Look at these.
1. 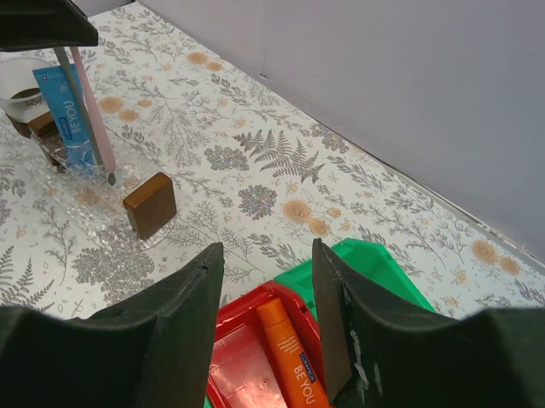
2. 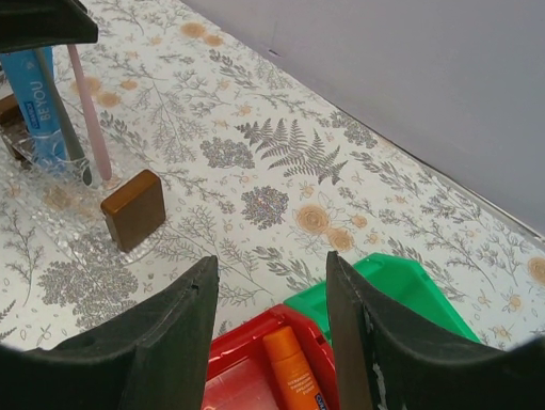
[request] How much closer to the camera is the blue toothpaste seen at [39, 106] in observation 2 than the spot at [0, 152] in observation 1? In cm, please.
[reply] 8cm
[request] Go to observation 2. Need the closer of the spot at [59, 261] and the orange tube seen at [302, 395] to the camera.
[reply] the orange tube seen at [302, 395]
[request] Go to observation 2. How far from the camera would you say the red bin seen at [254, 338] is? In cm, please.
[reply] 37cm
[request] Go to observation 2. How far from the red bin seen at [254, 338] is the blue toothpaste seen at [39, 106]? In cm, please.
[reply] 30cm
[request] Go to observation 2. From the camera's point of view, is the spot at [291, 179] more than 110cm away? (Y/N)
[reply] N
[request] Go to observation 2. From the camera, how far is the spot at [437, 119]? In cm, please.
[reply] 56cm
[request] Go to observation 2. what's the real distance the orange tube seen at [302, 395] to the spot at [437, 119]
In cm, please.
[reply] 40cm
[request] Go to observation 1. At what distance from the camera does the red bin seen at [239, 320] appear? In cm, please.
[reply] 37cm
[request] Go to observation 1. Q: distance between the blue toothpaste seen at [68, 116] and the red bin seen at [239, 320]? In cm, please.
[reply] 31cm
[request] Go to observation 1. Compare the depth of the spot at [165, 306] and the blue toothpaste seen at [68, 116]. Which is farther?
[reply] the blue toothpaste seen at [68, 116]
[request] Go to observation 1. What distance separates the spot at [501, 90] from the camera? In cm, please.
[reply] 44cm
